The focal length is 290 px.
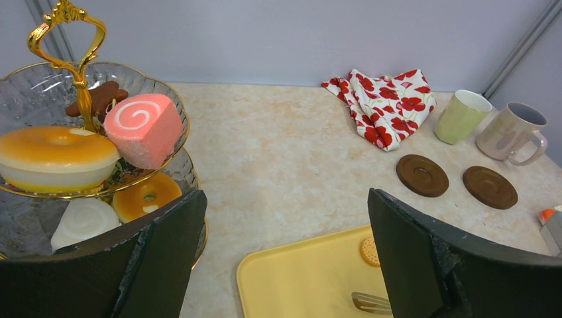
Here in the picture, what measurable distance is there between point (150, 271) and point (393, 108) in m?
0.745

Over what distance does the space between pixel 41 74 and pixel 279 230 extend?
352 millimetres

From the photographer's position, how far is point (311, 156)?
59.6 centimetres

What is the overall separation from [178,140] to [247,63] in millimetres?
526

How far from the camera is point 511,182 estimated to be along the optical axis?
643 mm

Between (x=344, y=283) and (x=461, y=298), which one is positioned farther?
(x=344, y=283)

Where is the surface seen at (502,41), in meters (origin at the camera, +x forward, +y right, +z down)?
(0.818, 0.627, -0.340)

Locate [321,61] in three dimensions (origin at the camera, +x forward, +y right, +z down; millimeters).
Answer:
(764, 95, -261)

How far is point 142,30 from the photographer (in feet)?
2.050

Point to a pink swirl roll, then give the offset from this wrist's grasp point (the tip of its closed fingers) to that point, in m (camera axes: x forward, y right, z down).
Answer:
(142,129), offset (0.065, -0.107, -0.041)

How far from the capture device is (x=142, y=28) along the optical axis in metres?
0.624

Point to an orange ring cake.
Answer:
[56,156]

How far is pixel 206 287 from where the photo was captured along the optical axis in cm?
38.6

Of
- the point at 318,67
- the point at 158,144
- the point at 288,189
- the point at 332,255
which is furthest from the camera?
the point at 318,67

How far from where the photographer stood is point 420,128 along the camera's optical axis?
734mm

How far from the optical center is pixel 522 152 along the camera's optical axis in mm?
716

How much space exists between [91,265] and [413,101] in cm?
81.4

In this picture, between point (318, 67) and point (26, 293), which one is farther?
point (318, 67)

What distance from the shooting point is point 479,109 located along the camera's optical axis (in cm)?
64.6
